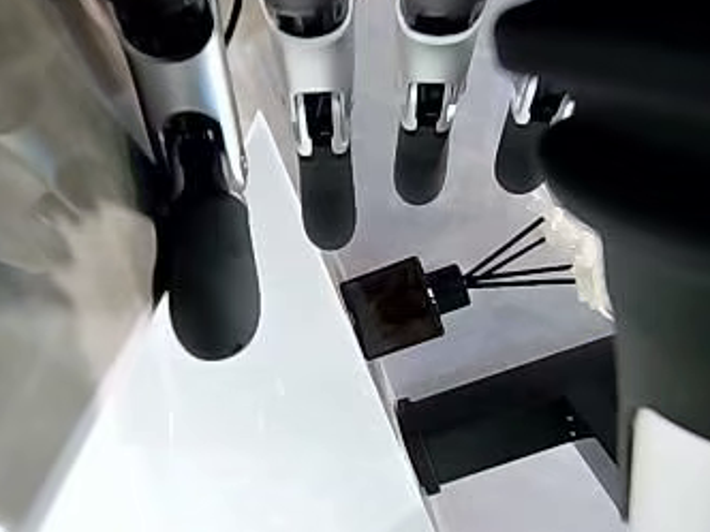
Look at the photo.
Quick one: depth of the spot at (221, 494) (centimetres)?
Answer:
About 35 centimetres from the camera.
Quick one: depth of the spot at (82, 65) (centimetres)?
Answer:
About 11 centimetres from the camera.
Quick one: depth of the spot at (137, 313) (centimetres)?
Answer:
About 11 centimetres from the camera.
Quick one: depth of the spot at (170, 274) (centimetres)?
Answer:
About 12 centimetres from the camera.
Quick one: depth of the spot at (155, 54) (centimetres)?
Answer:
About 11 centimetres from the camera.
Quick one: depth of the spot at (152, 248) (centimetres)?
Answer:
About 12 centimetres from the camera.
